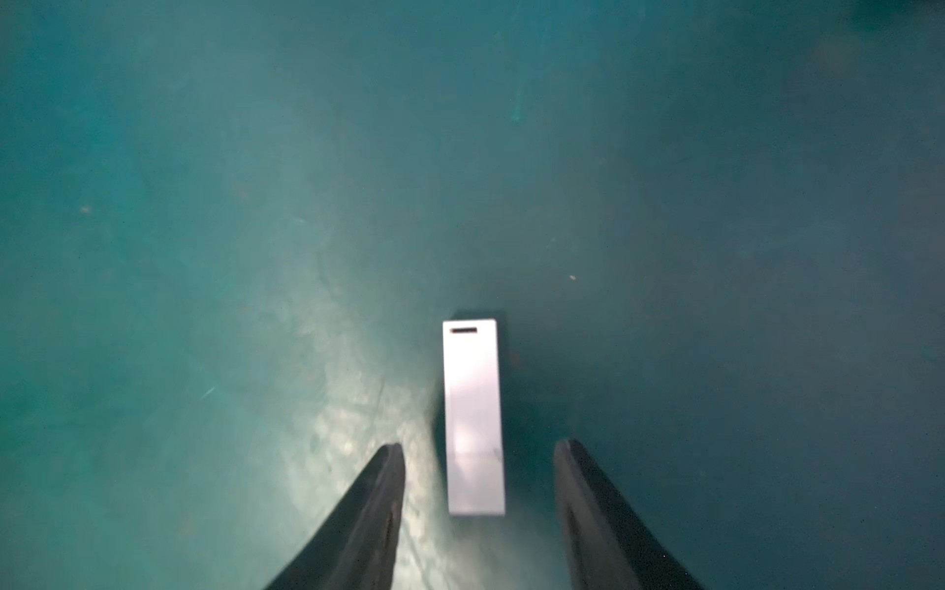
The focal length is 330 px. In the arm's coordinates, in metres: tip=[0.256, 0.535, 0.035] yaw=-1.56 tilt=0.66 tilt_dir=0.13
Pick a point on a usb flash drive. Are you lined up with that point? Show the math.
Usb flash drive: at (473, 408)
Where the gripper would land if lowered straight down: (474, 465)
Error right in the image ~ 0.000 m
Error up in the image ~ 0.015 m
Image right, in the arm's axes = (cos(yaw), sin(yaw)) = (cos(-1.56), sin(-1.56)) = (0.011, -1.000)
Image up, in the arm's axes = (-sin(yaw), cos(yaw)) = (1.000, 0.011)
Move = error right * image right + error up * image up = 0.000 * (0.011, -1.000) + 0.015 * (1.000, 0.011) = (0.015, 0.000) m
New position = tip + move = (0.256, 0.535) + (0.015, 0.000) = (0.271, 0.535) m
Length of the move = sqrt(0.015**2 + 0.000**2) = 0.015 m
Lined up (within 0.02 m)? 0.015 < 0.02, so yes
